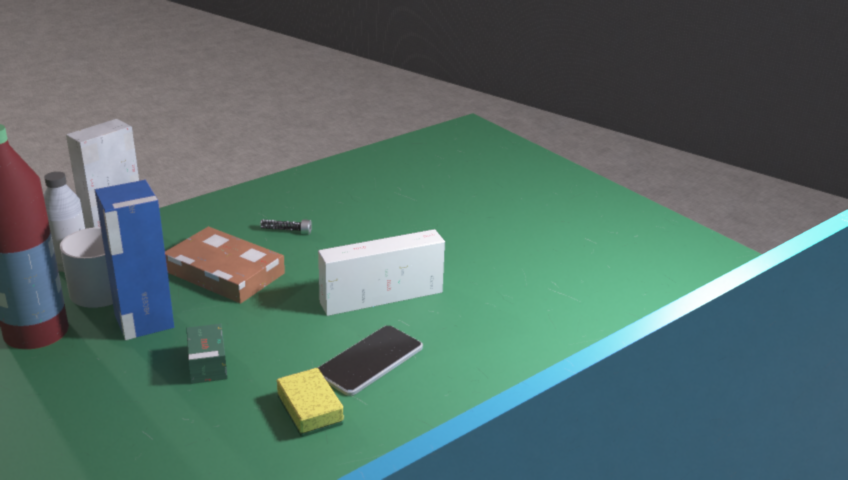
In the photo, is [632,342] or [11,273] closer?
[632,342]

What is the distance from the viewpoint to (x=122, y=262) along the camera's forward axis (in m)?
1.286

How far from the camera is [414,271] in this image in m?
1.432

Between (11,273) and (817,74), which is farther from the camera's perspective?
(817,74)

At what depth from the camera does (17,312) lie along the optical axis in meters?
1.290

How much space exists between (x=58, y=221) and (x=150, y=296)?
0.233 meters

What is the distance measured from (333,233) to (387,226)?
0.310 feet

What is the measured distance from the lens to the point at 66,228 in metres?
1.457

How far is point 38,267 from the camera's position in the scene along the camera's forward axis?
1.273 metres

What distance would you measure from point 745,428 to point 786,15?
2310mm

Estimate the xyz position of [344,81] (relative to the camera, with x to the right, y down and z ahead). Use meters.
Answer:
(-0.333, -0.663, 4.017)

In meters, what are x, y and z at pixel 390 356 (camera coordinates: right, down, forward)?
(-0.046, 0.160, 1.317)

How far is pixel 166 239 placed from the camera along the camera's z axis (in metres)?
1.586

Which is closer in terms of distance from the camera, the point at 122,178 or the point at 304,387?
the point at 304,387

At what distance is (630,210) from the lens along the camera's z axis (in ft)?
5.636

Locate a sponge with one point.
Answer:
(309, 402)

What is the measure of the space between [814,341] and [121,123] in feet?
3.532

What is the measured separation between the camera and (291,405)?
119.4cm
